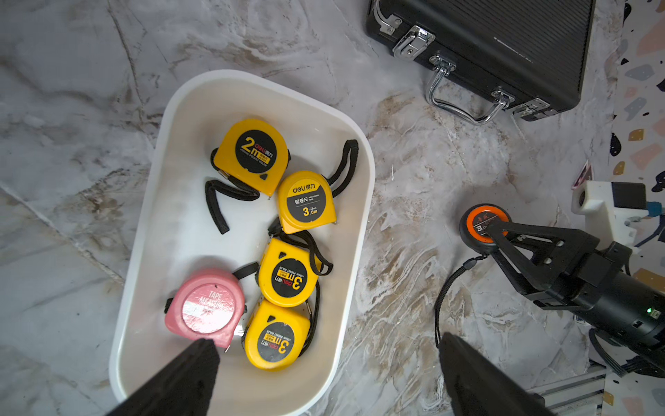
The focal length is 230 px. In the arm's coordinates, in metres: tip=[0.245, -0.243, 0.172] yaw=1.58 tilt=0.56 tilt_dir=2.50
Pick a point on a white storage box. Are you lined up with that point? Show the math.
White storage box: pixel (172, 252)
Spot straight below the gripper: (278, 269)
Gap right in the picture ≈ -0.090 m
Gap up in the picture ≈ 0.018 m
Picture right, in the arm's axes = (cos(yaw), sin(yaw)) = (cos(1.58), sin(1.58)) = (-0.009, 1.000)
Picture up, in the arm's axes = (-sin(yaw), cos(yaw)) = (-1.000, -0.009)
Move = gap right × picture right + gap up × picture up = -0.090 × (-0.009, 1.000) + 0.018 × (-1.000, -0.009) = (-0.017, -0.090) m
New position = tip + move = (0.245, -0.243) + (-0.017, -0.090) = (0.228, -0.333) m
Length of the move = √((-0.017)² + (-0.090)²) = 0.092 m
Lined up (within 0.02 m)? 0.092 ≥ 0.02, so no
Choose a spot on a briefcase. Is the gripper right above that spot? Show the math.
Briefcase: pixel (504, 47)
Spot straight below the gripper: (278, 269)
Gap right in the picture ≈ 0.239 m
Gap up in the picture ≈ 0.218 m
Picture right, in the arm's axes = (cos(yaw), sin(yaw)) = (cos(1.58), sin(1.58)) = (-0.009, 1.000)
Picture up, in the arm's axes = (-sin(yaw), cos(yaw)) = (-1.000, -0.009)
Move = gap right × picture right + gap up × picture up = 0.239 × (-0.009, 1.000) + 0.218 × (-1.000, -0.009) = (-0.220, 0.237) m
New position = tip + move = (0.245, -0.243) + (-0.220, 0.237) = (0.025, -0.006) m
Length of the move = √((-0.220)² + 0.237²) = 0.323 m
Lined up (within 0.02 m)? 0.323 ≥ 0.02, so no
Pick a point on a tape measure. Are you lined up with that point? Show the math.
Tape measure: pixel (478, 221)
Spot straight below the gripper: (278, 269)
Gap right in the picture ≈ 0.258 m
Gap up in the picture ≈ 0.038 m
Picture right, in the arm's axes = (cos(yaw), sin(yaw)) = (cos(1.58), sin(1.58)) = (-0.009, 1.000)
Picture up, in the arm's axes = (-sin(yaw), cos(yaw)) = (-1.000, -0.009)
Move = gap right × picture right + gap up × picture up = 0.258 × (-0.009, 1.000) + 0.038 × (-1.000, -0.009) = (-0.040, 0.258) m
New position = tip + move = (0.245, -0.243) + (-0.040, 0.258) = (0.205, 0.015) m
Length of the move = √((-0.040)² + 0.258²) = 0.261 m
Lined up (within 0.02 m)? 0.261 ≥ 0.02, so no
